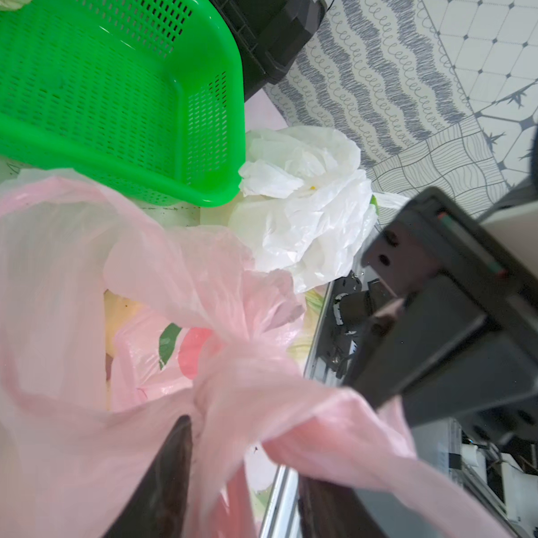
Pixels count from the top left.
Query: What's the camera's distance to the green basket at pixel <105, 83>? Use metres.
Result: 0.363
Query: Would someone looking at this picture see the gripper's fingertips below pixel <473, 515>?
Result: no
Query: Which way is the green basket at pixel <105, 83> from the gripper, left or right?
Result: left
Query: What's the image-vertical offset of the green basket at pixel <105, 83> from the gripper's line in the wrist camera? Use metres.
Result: up 0.103
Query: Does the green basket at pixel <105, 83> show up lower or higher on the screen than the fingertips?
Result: higher
